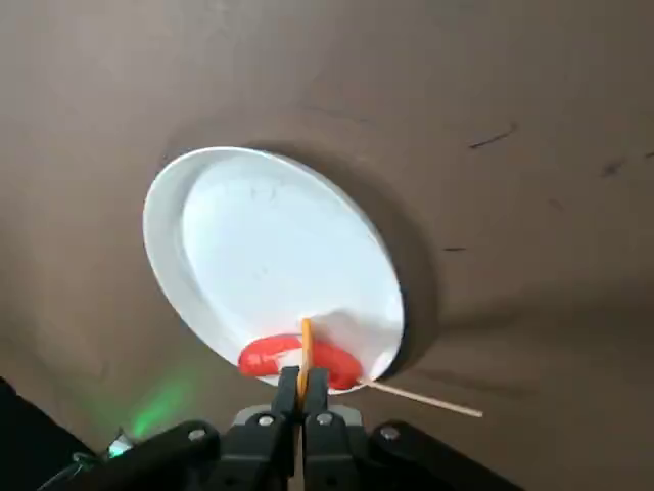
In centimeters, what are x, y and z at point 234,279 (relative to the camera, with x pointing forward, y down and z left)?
(27.9, 2.3, 6.6)

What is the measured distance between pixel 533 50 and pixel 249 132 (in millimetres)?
140

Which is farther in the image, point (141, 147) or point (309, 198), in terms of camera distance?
point (141, 147)

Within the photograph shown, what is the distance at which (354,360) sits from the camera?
0.25m

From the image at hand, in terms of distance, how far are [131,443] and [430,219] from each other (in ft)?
1.88

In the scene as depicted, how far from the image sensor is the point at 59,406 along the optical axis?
61.6 centimetres

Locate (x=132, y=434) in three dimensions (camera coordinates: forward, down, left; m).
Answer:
(0.539, 0.257, 0.269)

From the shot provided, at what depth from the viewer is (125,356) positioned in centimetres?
42.7

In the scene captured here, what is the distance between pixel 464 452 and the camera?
27.5 cm

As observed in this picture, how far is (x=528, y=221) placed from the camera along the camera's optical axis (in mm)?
180

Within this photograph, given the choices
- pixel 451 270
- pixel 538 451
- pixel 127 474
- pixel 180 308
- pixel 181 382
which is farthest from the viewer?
pixel 181 382

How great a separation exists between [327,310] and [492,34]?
171 millimetres

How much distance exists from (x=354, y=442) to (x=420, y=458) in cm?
1.8

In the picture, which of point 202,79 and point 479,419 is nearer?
point 202,79

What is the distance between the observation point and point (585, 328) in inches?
7.62

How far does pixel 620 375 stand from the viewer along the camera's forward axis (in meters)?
0.20

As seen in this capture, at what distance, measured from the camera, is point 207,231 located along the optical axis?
0.870 ft

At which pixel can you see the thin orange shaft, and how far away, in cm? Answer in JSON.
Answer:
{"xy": [307, 342], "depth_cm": 21.9}
